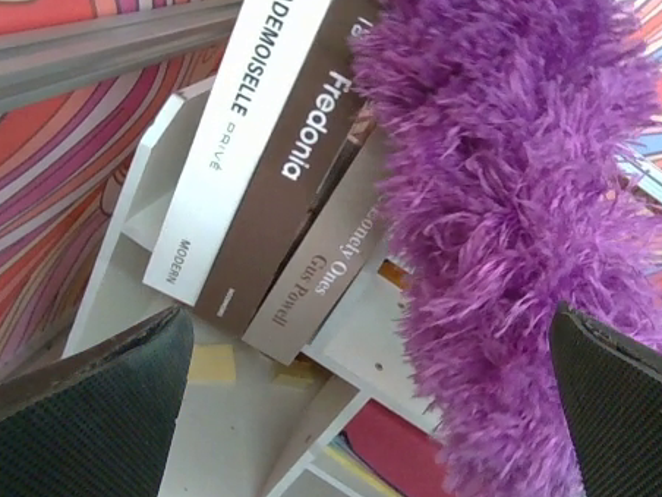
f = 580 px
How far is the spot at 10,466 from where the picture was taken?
roughly 3.1 in
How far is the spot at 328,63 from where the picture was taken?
roughly 12.6 in
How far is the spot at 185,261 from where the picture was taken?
roughly 16.4 in
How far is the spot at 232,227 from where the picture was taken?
roughly 15.4 in
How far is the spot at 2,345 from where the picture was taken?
roughly 24.7 in
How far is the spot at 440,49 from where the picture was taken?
roughly 9.7 in
